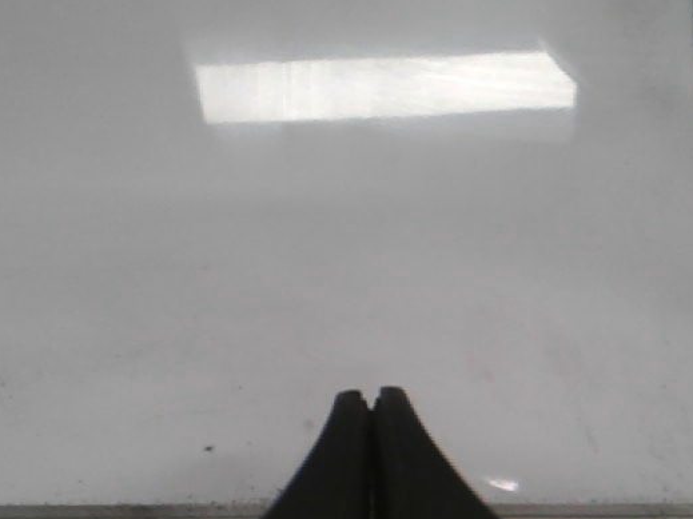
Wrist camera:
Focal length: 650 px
[request] Camera distance of pixel <403, 96>? Give it in centimetres.
[reply] 16.3 cm
[request] Say the depth of pixel <601, 498>. Give it in centimetres.
[reply] 14.6 cm
[request] Tell me how far into the scene pixel <171, 314> sits, measured from the camera. Give it in centimetres.
[reply] 15.8 cm
[request] Could you check if pixel <353, 136> is closer to the camera than 7 cm? Answer yes or no.
[reply] no
[request] Could you check if pixel <681, 63> is closer to the camera than 21 cm? Answer yes or no.
[reply] yes
[request] Pixel <681, 63> is how far from pixel <601, 498>? Give it in centimetres.
[reply] 11.0 cm
